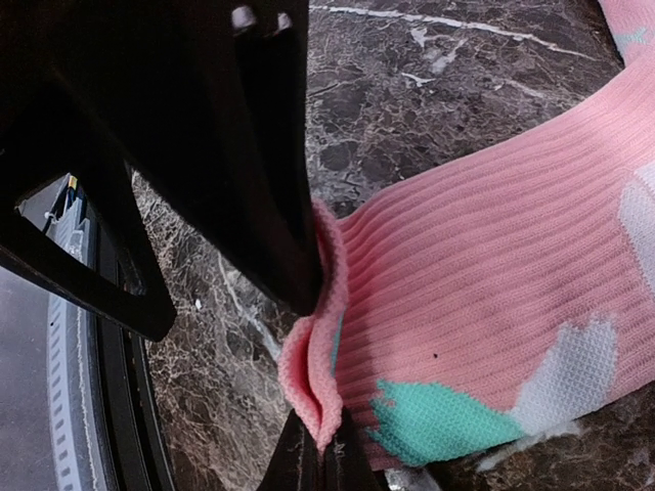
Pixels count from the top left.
1. Depth reading at the spot at (242, 279)? A rough figure will do.
About 0.14 m.
2. Depth reading at the spot at (411, 242)? A rough figure will do.
About 0.10 m.
3. Depth reading at the spot at (592, 354)? A rough figure will do.
About 0.06 m.
4. Depth reading at the spot at (141, 389)? A rough figure will do.
About 0.15 m.
5. Depth reading at the spot at (317, 398)? A rough figure will do.
About 0.08 m.
